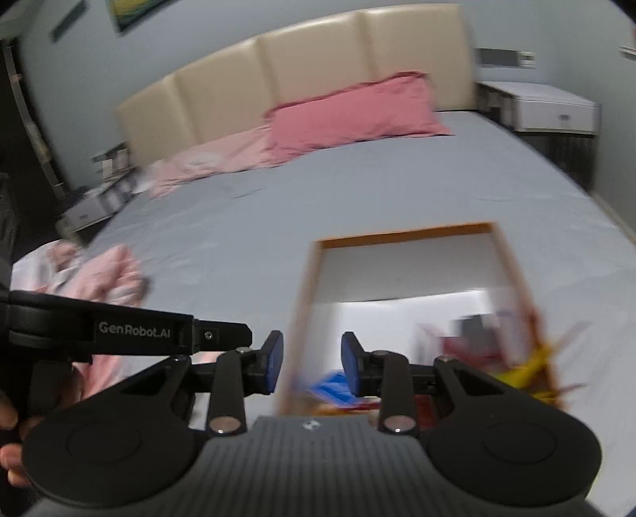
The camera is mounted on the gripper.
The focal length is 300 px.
Query: What's the distance from my viewpoint to the surface at (203,101)? Answer in a sentence.
Result: From the look of it, the surface at (203,101) is 48.4 in from the camera.
Query: Report the depth value at the cream headboard @ (318,68). Answer in a sentence.
Result: The distance from the camera to the cream headboard @ (318,68) comes out to 42.6 in.
Query: Say whether the box @ (405,234) is located less than 20 in from the camera that shot this.
Result: Yep.
Query: closest to cam between the surface at (88,359) and the surface at (305,52)? Answer in a sentence.
Result: Between the surface at (88,359) and the surface at (305,52), the lens is nearest to the surface at (88,359).
Query: Camera-to-surface at (404,203) range? Answer in a sentence.
Result: The depth at the surface at (404,203) is 23.7 in.
Query: Out of the surface at (149,92) and the surface at (296,280), which one is the farther away? Answer in a sentence.
Result: Of the surface at (149,92) and the surface at (296,280), the one farther from the camera is the surface at (149,92).
Query: If I drew a straight line from the box @ (405,234) to the cream headboard @ (318,68), how long would it be? Answer in a sentence.
Result: The estimated distance from the cream headboard @ (318,68) to the box @ (405,234) is 44.6 in.
Query: Tell me the distance between the camera and the surface at (558,265). Answer in a sentence.
Result: In camera coordinates, the surface at (558,265) has a depth of 14.1 in.
